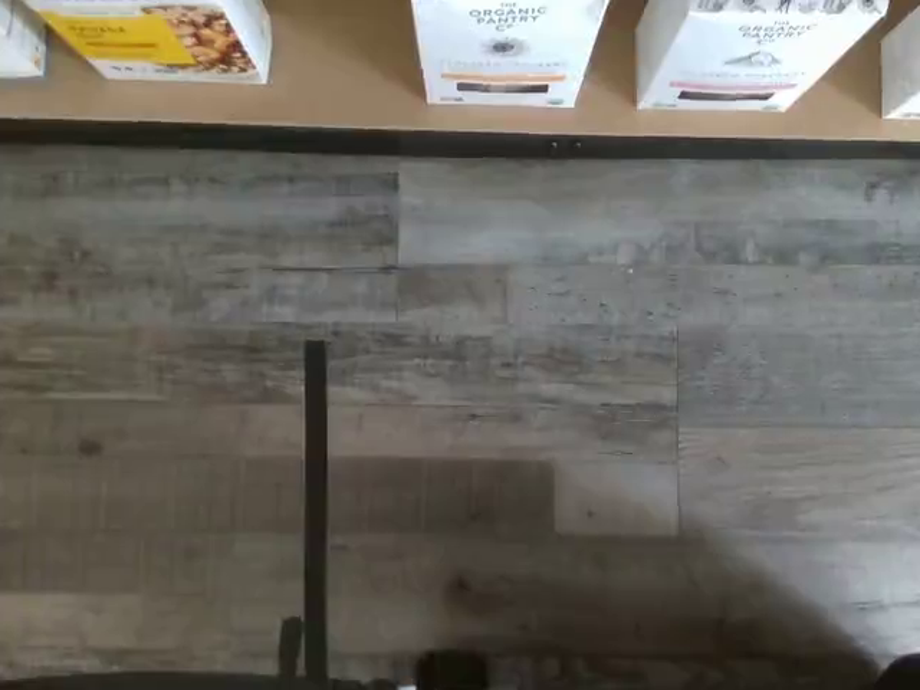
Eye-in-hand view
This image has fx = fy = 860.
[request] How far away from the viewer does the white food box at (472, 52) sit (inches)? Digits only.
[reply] 23.7
